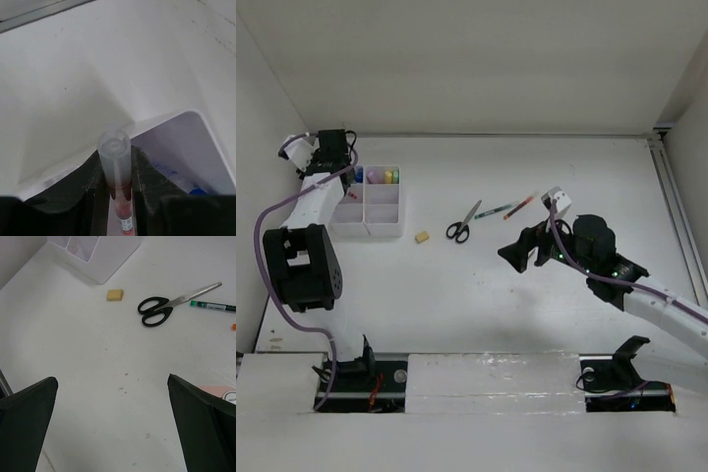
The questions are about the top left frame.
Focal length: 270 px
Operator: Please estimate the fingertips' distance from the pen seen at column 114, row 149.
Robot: It's 45 mm.
